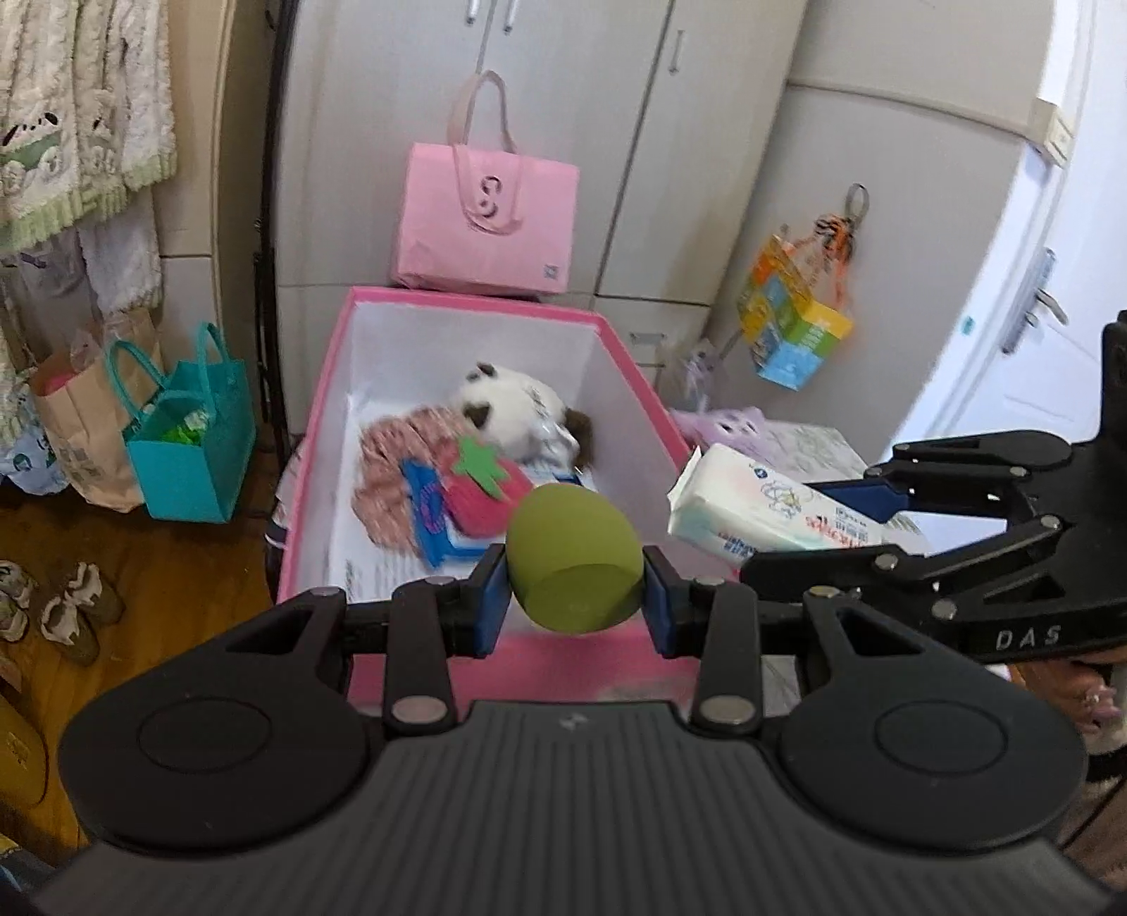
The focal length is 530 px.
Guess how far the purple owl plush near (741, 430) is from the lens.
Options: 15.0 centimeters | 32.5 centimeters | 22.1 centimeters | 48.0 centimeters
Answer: 48.0 centimeters
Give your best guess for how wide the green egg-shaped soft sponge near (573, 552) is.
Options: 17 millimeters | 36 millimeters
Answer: 36 millimeters
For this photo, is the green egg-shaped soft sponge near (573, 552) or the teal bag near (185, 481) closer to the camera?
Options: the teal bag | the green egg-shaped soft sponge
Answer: the green egg-shaped soft sponge
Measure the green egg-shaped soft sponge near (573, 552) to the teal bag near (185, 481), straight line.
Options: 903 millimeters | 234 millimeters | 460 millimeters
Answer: 903 millimeters
